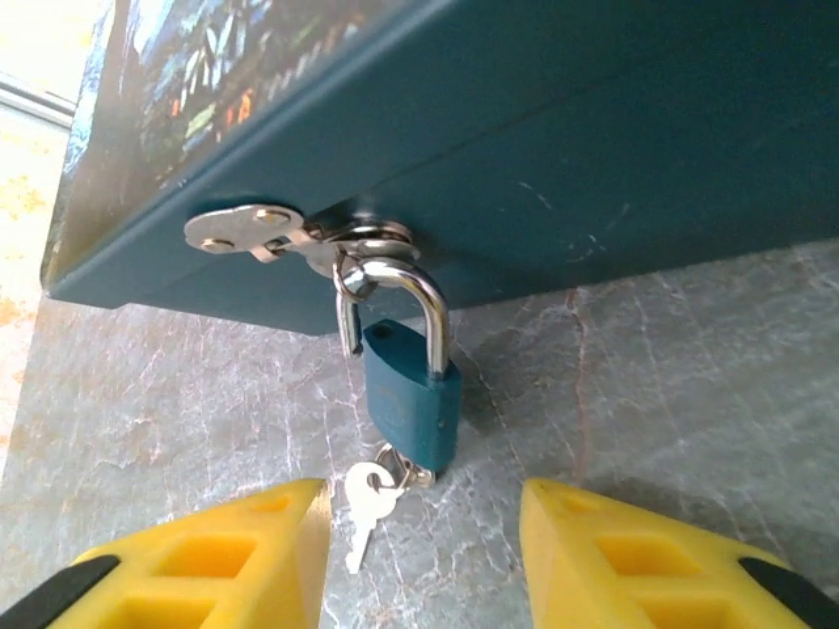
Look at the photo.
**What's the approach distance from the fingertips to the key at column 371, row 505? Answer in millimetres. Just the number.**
31

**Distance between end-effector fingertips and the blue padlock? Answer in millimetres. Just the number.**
21

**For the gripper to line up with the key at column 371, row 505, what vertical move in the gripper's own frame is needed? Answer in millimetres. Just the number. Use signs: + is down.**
33

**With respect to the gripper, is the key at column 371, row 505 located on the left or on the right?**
left

